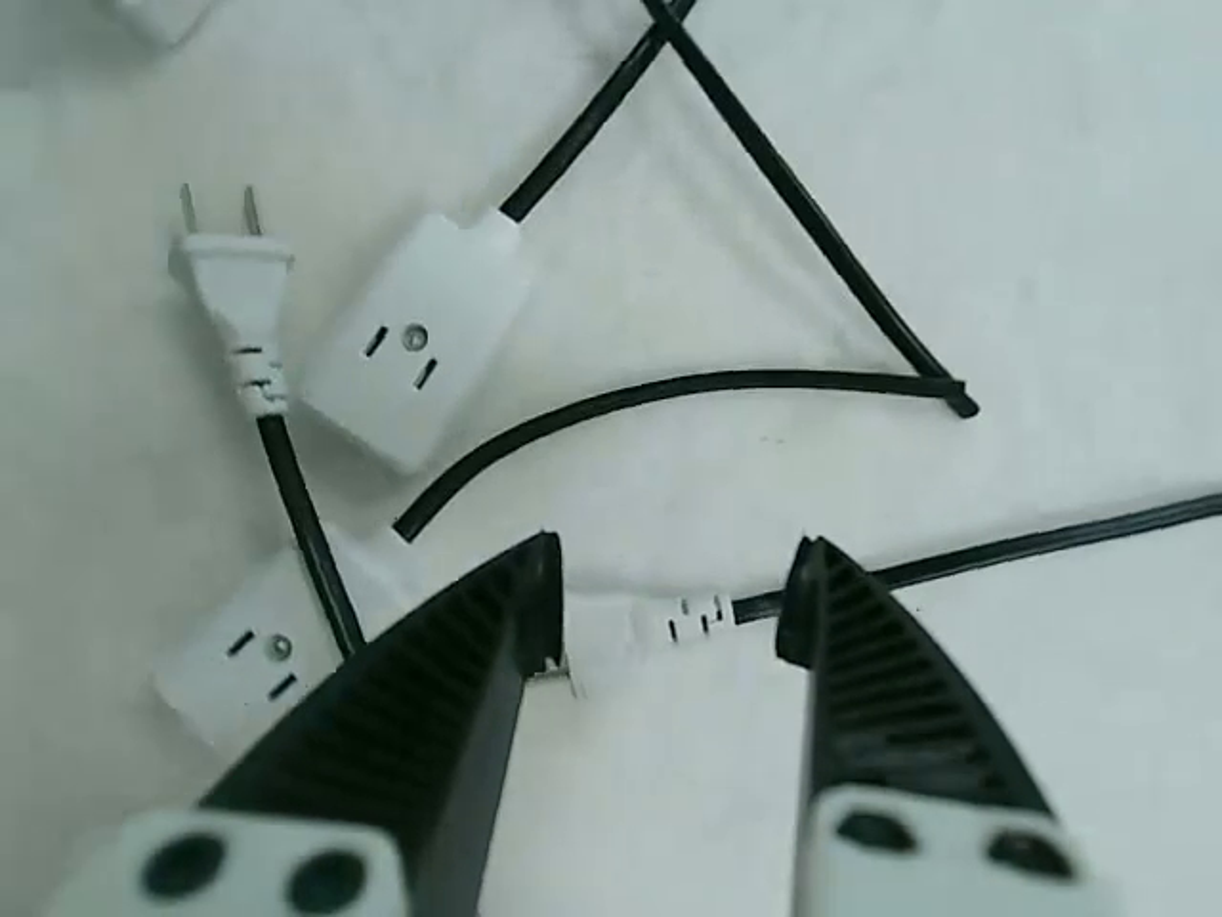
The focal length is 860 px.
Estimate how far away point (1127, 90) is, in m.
0.196
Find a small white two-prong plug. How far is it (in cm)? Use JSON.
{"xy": [235, 276], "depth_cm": 17.6}
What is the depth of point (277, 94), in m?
0.191
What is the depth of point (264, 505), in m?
0.188
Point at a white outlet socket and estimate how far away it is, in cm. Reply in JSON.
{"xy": [405, 358], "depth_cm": 17.6}
